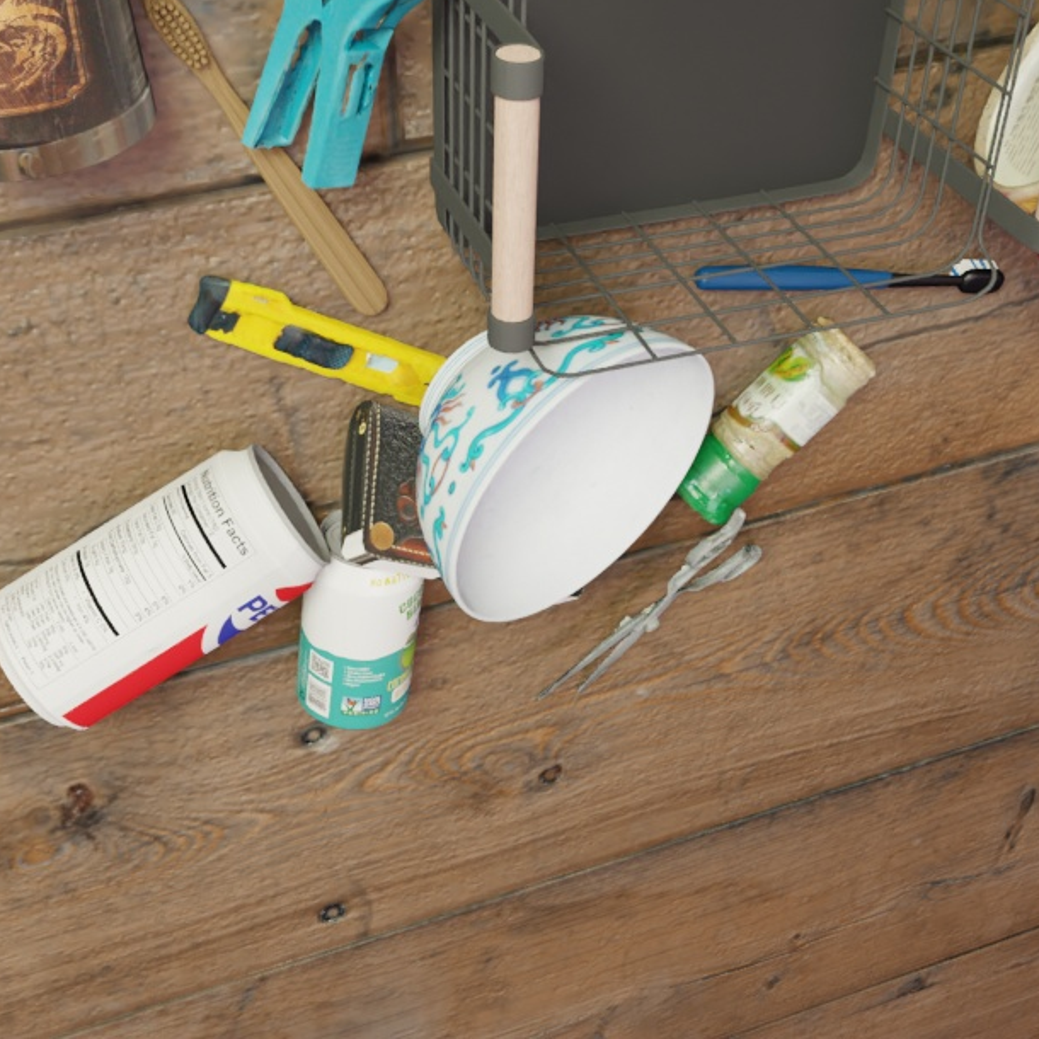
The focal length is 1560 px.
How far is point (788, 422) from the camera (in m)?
0.740
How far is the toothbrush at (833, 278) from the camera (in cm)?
74.3
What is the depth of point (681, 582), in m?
0.791
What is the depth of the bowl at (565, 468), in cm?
66.3
